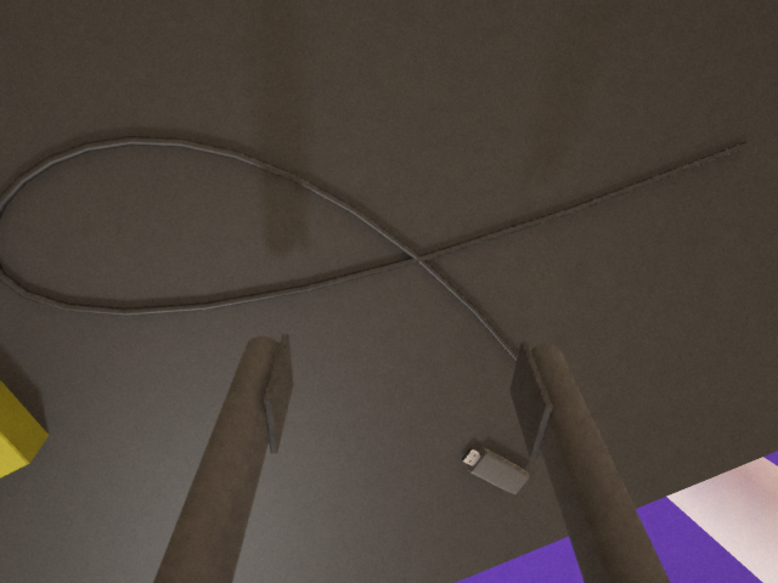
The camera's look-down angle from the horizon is 67°.
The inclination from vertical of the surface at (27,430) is 0°.
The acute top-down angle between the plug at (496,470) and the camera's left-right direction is 37°.
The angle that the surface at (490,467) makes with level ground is 0°.
